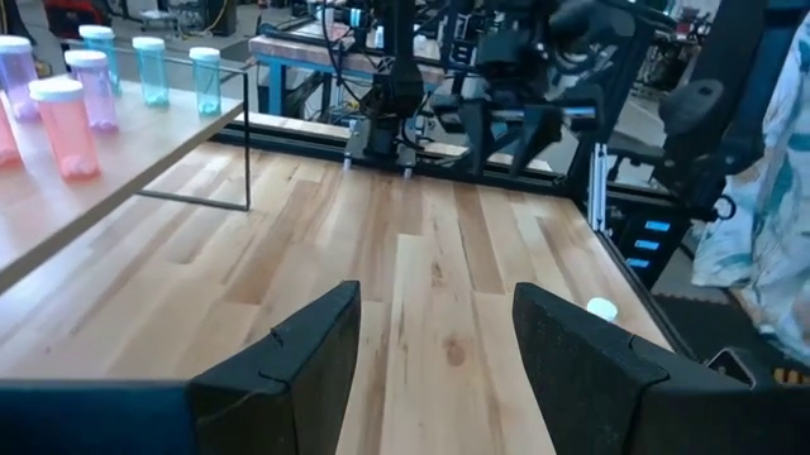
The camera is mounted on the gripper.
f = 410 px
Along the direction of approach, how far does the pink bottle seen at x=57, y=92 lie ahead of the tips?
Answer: Approx. 17.2 cm
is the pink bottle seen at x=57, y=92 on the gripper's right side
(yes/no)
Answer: No
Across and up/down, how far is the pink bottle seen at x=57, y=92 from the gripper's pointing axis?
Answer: Left: 23.1 cm, up: 5.0 cm
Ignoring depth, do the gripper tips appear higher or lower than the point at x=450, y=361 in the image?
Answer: Higher
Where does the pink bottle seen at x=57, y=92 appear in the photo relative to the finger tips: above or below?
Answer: Above
